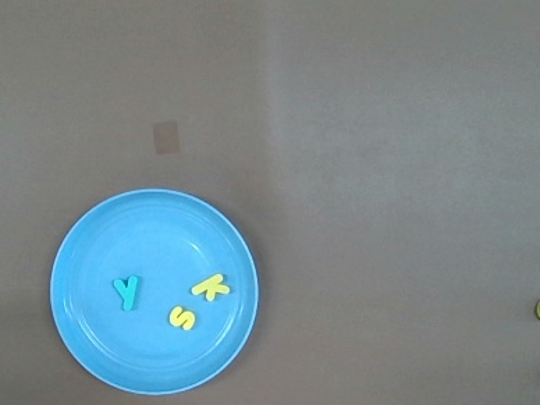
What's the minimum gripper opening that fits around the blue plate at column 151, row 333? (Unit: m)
0.197 m

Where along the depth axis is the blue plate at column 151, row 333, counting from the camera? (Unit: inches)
21.0 in

